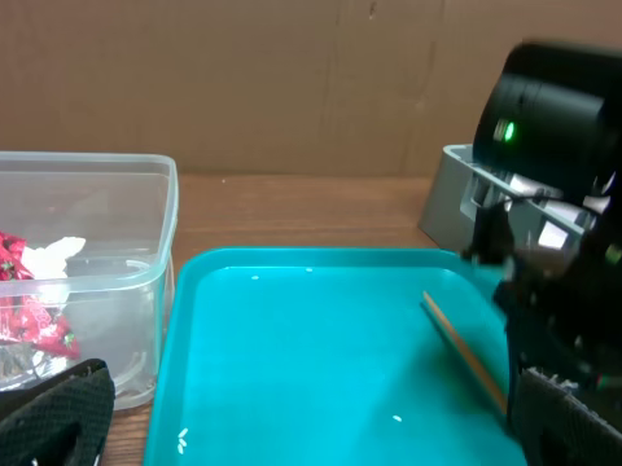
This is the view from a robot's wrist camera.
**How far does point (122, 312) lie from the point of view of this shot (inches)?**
9.0 inches.

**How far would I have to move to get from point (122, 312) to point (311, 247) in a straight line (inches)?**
10.0 inches.

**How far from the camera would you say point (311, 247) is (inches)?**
18.1 inches.

